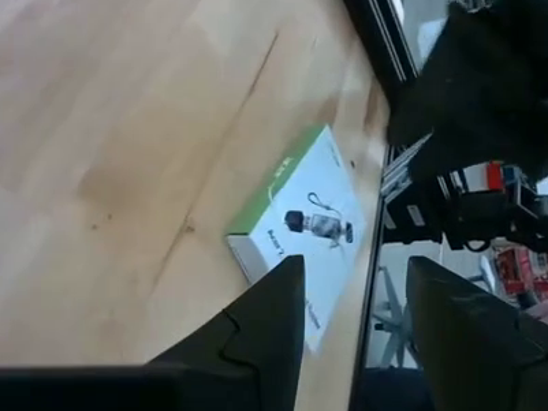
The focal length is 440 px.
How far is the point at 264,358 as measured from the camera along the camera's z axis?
2.42 inches

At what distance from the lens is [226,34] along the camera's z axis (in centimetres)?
22.4

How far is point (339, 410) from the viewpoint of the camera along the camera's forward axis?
28.0 centimetres

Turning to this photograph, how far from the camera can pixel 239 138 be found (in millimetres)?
223

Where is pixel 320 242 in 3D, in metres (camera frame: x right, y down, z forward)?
(0.027, 0.021, 0.254)

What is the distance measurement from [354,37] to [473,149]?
170mm

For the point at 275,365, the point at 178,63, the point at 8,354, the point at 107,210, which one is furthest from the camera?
the point at 178,63

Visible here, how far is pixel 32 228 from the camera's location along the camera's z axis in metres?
0.135

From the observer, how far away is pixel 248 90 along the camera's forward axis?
234 mm

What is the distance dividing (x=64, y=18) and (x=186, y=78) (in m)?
0.055

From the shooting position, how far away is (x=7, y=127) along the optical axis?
132mm

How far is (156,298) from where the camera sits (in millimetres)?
170

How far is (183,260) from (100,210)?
4.2cm

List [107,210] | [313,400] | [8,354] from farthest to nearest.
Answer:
1. [313,400]
2. [107,210]
3. [8,354]

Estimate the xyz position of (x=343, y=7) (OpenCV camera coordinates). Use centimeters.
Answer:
(5.9, -16.7, 36.5)

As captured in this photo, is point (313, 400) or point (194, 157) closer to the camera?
point (194, 157)

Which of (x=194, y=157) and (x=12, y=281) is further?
(x=194, y=157)

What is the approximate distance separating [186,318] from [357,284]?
174 mm

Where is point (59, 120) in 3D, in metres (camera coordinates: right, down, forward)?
(-0.067, -0.027, 0.145)

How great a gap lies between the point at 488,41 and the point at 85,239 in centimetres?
18.9

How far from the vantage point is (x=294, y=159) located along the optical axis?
0.833 feet

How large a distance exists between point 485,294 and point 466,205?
55.3 cm

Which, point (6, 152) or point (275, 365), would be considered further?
point (6, 152)
